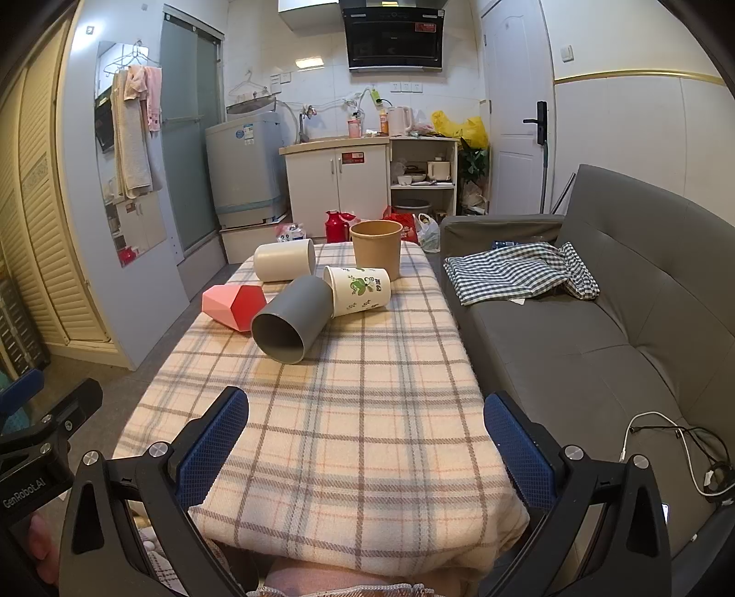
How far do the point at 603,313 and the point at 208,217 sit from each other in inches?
90.70

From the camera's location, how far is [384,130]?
69.81 inches

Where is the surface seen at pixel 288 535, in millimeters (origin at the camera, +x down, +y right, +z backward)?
(163, -57, -149)

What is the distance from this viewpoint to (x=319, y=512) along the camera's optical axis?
0.553 ft

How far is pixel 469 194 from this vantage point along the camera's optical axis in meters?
1.988

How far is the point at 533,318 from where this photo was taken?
26.95 inches

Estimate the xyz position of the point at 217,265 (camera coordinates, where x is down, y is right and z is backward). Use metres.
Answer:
(-0.328, -1.124, -1.879)

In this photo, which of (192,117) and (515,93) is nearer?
(515,93)

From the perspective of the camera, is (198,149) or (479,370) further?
(198,149)

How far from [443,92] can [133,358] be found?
8.830 feet

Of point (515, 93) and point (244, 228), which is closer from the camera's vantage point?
point (515, 93)

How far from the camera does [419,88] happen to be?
1698 mm

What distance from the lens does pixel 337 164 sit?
171.9 cm

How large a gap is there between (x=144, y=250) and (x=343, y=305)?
1365mm

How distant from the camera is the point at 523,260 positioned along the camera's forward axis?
2.829 feet

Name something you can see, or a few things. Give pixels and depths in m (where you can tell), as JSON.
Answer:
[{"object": "white cup", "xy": [285, 259], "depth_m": 0.459}, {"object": "brown paper cup", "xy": [375, 247], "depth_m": 0.428}, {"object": "grey sofa", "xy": [619, 321]}, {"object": "pink faceted cup", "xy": [234, 305], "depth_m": 0.333}, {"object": "checked cloth", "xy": [518, 270], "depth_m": 0.828}, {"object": "printed paper cup", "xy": [360, 285], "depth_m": 0.362}]

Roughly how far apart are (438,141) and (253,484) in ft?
7.005

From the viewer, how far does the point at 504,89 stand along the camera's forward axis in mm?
1308
